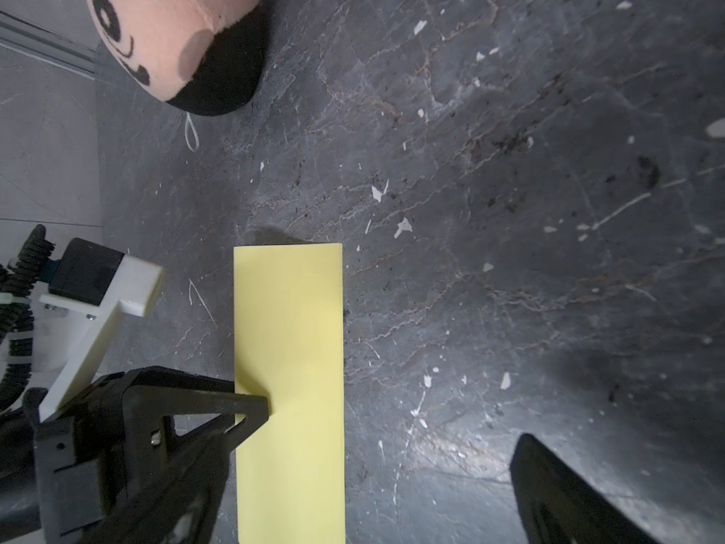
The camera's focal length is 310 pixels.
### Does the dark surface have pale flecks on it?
Yes, many pale flecks.

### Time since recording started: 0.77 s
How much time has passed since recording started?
0.77 s have passed since recording started.

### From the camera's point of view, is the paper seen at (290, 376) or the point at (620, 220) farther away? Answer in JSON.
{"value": "paper seen at (290, 376)"}

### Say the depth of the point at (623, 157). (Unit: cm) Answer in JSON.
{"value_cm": 10.0}

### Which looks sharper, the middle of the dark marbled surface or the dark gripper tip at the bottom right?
The middle of the marbled surface looks sharper, while the gripper tip is blurry.

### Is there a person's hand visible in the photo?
No, no hand is visible.

